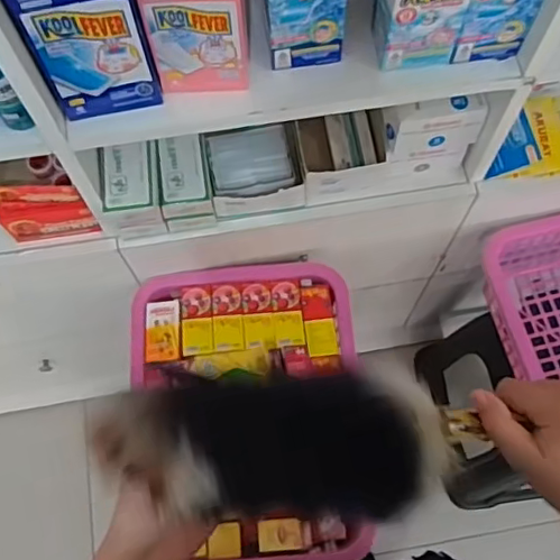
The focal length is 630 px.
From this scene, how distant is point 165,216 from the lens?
2.558 feet

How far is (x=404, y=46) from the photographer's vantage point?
0.626 metres

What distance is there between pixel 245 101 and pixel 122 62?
0.434ft

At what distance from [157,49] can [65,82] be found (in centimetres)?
9.0

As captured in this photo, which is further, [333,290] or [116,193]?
[333,290]

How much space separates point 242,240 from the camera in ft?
3.180

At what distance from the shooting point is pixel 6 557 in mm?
1294

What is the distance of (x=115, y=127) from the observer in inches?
25.97

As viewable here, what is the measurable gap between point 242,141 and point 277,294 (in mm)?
221

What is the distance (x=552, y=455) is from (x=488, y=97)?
49.4 centimetres

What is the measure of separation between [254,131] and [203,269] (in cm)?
22.1

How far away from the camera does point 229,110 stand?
66.5 centimetres

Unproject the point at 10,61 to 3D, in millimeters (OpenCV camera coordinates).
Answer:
(-220, -178, 527)

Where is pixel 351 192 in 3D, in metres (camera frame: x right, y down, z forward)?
(0.098, -0.117, 0.854)

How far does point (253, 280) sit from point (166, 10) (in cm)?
44.2

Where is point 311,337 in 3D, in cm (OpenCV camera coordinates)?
(4.5, 8.2, 88.4)

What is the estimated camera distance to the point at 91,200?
738 millimetres

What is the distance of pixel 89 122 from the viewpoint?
648 mm

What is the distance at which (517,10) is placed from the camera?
0.603 m
